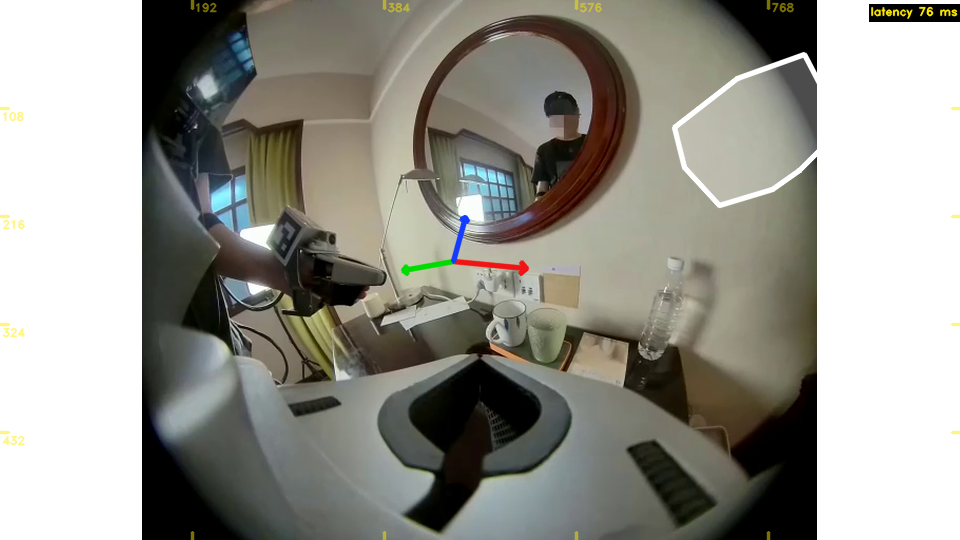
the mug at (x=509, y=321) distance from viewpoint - 32.5 cm
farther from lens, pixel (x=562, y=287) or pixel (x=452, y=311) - Pixel (x=452, y=311)
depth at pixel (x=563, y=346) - 32.8 cm
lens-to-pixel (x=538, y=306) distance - 47.9 cm
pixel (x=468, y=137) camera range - 43.6 cm
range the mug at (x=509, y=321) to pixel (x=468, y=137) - 57.9 cm
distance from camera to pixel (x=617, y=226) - 27.6 cm
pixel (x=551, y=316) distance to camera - 31.7 cm
